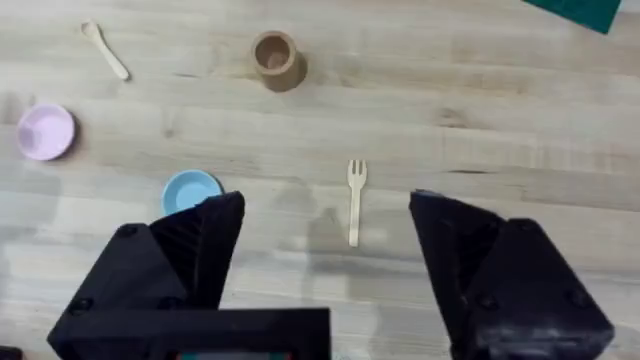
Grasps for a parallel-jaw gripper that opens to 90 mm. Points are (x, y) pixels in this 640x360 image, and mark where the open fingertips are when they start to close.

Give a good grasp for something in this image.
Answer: [[249, 74], [307, 53]]

